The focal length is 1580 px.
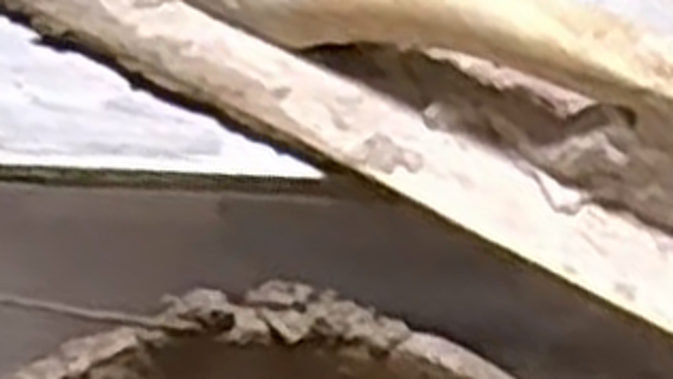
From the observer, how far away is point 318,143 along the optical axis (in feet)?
1.93

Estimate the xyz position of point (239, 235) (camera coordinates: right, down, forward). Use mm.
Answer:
(-38, 18, 613)

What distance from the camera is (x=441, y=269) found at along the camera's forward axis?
615 mm

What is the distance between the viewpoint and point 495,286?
61.9cm

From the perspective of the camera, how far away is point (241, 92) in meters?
0.61

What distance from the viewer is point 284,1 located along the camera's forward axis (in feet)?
2.08

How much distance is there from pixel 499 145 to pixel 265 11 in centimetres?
11.4

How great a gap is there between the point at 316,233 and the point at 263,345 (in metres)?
0.06

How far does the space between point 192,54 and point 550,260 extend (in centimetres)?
17.4

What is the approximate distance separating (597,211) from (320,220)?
0.350 ft

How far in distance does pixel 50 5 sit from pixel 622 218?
0.25 m

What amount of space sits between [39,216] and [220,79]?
0.287ft

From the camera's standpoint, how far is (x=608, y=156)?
0.56 metres

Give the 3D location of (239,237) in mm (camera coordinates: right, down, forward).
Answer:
(-38, 19, 614)

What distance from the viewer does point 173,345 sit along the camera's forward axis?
56.3 cm

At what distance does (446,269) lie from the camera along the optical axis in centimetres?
61.4

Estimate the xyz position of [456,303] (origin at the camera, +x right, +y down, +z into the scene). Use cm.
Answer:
(4.8, 4.5, 63.2)

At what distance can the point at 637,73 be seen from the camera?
0.54 m
